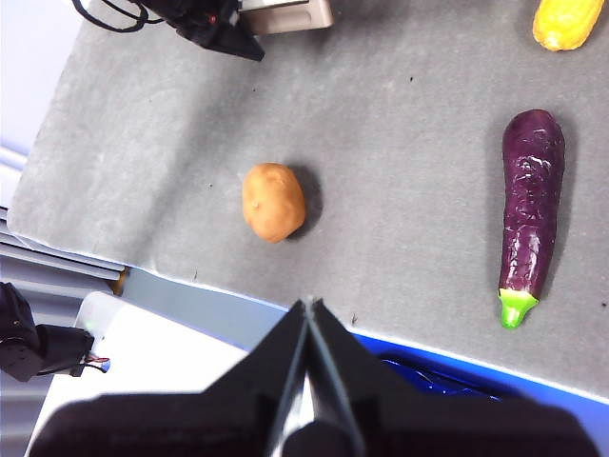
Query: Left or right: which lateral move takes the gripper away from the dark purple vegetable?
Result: Left
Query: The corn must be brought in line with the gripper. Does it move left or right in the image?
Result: Left
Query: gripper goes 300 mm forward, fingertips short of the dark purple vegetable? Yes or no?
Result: No
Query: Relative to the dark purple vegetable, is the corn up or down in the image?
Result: Up
